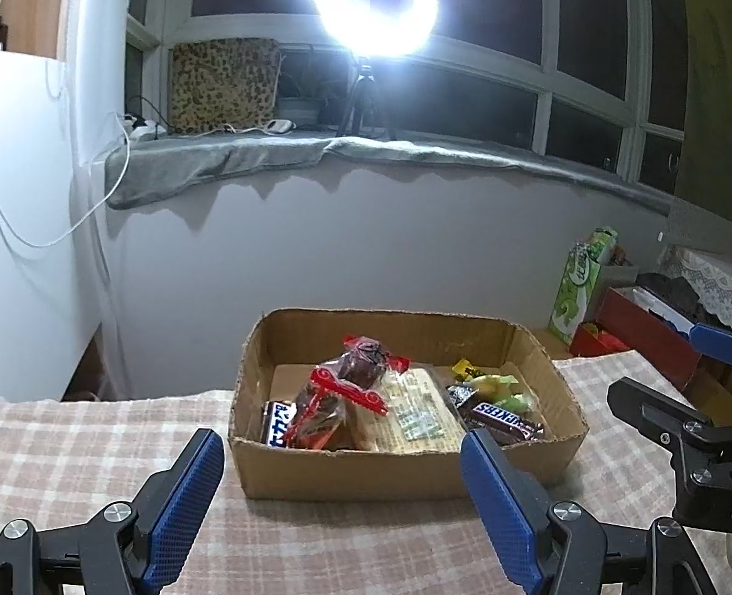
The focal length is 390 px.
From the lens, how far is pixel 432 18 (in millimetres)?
680

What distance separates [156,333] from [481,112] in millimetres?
1461

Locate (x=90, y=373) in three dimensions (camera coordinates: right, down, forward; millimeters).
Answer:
(-579, 149, 653)

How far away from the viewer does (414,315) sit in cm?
37.2

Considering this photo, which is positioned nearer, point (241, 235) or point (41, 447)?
point (41, 447)

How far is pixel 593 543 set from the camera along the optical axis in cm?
6.0

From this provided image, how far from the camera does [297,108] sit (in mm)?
1123

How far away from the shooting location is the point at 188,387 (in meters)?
0.775

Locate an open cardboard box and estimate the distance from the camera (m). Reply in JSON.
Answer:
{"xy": [350, 473], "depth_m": 0.222}

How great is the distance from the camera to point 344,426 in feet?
0.878

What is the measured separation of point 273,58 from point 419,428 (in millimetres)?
1276

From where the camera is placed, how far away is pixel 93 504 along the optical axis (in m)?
0.200

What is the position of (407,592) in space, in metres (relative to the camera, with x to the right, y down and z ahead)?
(0.028, 0.178, 0.185)

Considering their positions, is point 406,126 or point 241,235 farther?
point 406,126

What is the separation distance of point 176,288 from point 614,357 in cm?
74.7

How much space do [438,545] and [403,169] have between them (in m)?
0.638

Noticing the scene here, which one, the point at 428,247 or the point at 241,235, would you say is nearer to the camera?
the point at 241,235

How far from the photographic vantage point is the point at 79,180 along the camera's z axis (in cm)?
52.3
